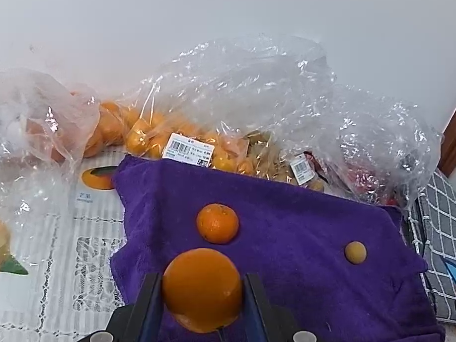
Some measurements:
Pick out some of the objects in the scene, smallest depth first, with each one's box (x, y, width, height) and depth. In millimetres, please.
small tan round fruit: [344, 241, 23, 23], 328 mm
clear plastic bag: [120, 35, 322, 173], 412 mm

